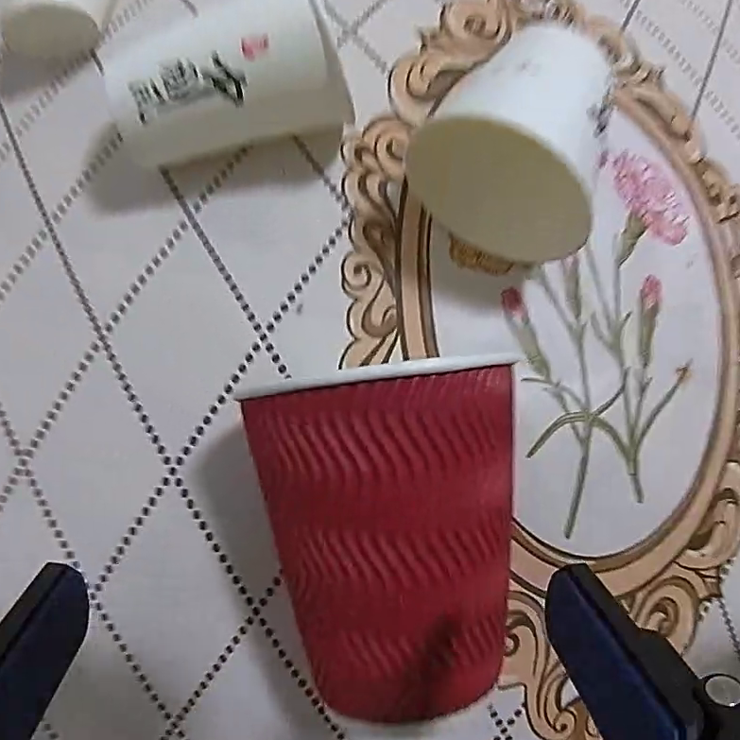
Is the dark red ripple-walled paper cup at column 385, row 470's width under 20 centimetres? Yes.
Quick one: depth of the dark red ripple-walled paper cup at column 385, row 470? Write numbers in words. Fifteen centimetres.
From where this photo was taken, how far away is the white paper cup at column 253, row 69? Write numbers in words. Nineteen centimetres.
